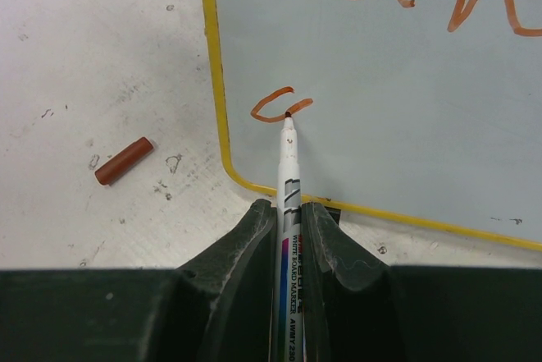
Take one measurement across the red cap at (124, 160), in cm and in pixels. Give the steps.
Actual size ≈ 4.5 cm
Edges: (98, 182), (150, 140)
Apparent size = sqrt((150 - 98)^2 + (182 - 140)^2) = 67 px
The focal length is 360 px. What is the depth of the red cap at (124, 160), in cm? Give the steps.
Depth = focal length * actual size / apparent size = 360 * 4.5 / 67 = 24.2 cm
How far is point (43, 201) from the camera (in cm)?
25.1
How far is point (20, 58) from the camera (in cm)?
29.6
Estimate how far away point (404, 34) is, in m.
0.142
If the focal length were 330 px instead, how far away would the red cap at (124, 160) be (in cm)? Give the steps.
Depth = focal length * actual size / apparent size = 330 * 4.5 / 67 = 22.2 cm
